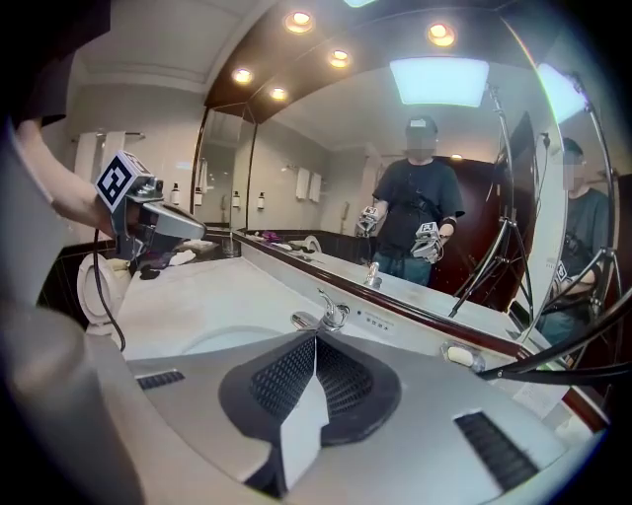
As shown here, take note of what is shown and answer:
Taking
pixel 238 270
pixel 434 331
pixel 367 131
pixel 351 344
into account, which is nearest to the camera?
pixel 351 344

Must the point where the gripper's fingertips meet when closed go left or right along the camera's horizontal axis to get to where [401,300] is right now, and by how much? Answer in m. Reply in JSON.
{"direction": "right", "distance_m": 0.207}

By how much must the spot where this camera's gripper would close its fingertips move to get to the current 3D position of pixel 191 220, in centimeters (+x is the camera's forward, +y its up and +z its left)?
(7.7, 10.6, 18.5)

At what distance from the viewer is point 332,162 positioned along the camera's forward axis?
189.5 cm

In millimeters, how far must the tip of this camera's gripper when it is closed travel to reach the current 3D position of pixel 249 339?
307

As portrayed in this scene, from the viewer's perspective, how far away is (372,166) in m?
1.734

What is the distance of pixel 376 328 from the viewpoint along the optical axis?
36.1 cm

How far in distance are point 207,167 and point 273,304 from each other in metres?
1.420

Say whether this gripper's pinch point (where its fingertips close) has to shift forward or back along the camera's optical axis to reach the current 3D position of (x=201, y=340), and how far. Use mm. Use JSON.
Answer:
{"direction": "forward", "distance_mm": 167}

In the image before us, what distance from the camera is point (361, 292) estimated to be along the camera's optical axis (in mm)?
378

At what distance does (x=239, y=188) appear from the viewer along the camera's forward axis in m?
1.244

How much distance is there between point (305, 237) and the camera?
197.1 centimetres

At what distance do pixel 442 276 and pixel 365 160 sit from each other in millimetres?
1573

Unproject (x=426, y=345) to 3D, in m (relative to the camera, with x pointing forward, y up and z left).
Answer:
(0.275, -0.214, -0.255)

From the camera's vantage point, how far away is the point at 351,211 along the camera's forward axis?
6.119 feet

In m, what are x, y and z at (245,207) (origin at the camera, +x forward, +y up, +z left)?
(1.337, 0.466, 0.707)

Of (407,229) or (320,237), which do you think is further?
(320,237)

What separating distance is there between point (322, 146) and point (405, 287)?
6.501 ft

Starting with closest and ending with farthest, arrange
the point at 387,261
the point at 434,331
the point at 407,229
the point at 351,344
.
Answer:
the point at 351,344, the point at 434,331, the point at 407,229, the point at 387,261

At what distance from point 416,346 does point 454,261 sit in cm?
104.6

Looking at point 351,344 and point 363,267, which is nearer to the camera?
point 351,344

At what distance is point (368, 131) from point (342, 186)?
0.765 m

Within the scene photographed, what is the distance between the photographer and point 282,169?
1475 millimetres

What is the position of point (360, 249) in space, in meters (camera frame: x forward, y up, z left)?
(2.104, 0.090, -0.619)

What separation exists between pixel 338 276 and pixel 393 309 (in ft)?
0.576

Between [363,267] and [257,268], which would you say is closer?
[257,268]

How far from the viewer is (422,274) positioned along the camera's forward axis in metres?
0.806
